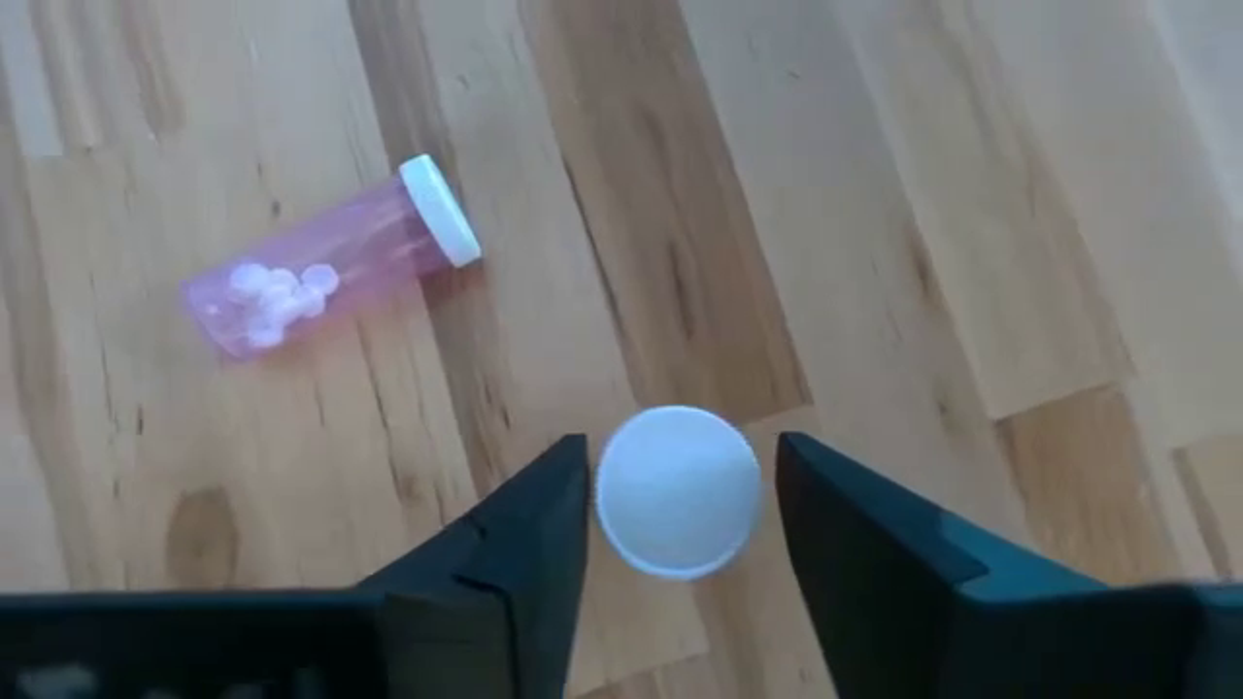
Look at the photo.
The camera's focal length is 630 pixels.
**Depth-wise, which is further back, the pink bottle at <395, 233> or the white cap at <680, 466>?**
Farther: the pink bottle

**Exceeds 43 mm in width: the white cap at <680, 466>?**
No

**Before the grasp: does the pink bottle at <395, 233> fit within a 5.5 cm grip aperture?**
Yes

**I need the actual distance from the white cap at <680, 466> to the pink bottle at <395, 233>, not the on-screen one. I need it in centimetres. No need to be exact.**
It comes to 10 cm.

